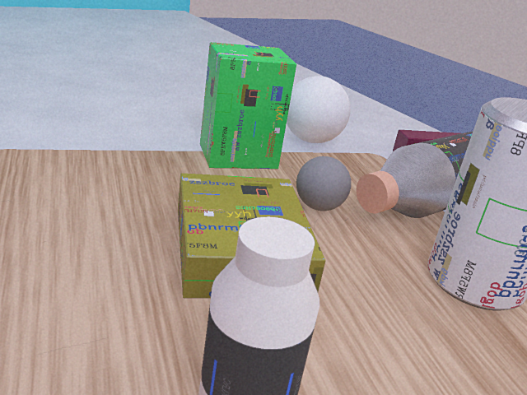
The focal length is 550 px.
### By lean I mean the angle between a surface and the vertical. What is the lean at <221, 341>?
0°

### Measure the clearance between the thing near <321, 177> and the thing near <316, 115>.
8.7 centimeters

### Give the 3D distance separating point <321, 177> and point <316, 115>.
12.5 centimeters

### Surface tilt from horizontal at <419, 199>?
86°

